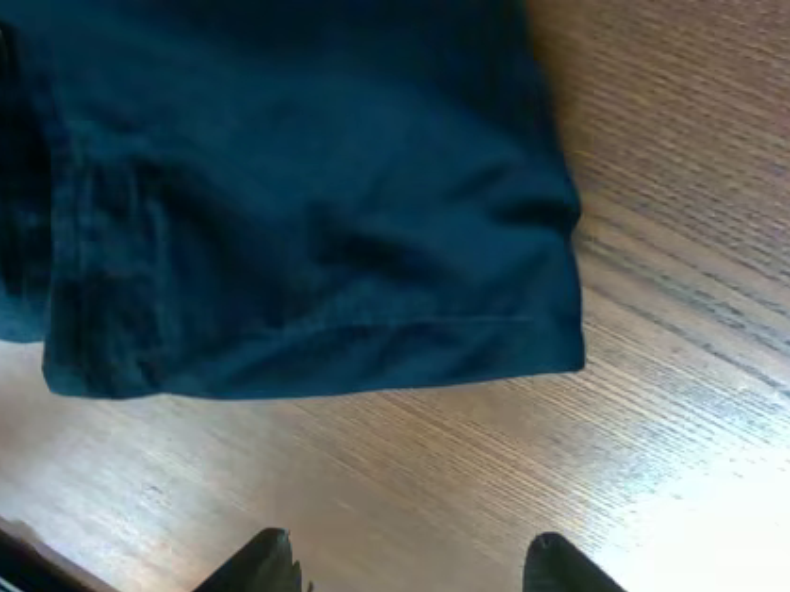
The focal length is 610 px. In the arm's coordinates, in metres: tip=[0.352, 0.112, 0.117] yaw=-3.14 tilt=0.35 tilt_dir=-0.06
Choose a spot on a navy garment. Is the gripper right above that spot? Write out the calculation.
Navy garment: at (247, 204)
Spot straight below the gripper: (539, 303)
Offset right in the picture: about -0.110 m
Offset up in the picture: about 0.024 m
Picture right, in the arm's axes = (cos(yaw), sin(yaw)) = (cos(-3.14), sin(-3.14)) = (-1.000, -0.002)
Picture up, in the arm's axes = (-sin(yaw), cos(yaw)) = (0.002, -1.000)
Move = offset right * picture right + offset up * picture up = -0.110 * (-1.000, -0.002) + 0.024 * (0.002, -1.000) = (0.110, -0.024) m
Target = tip + move = (0.352, 0.112) + (0.110, -0.024) = (0.462, 0.088) m
Length of the move = sqrt(0.110^2 + (-0.024)^2) = 0.113 m
Lined up (within 0.02 m)? 0.113 >= 0.02, so no
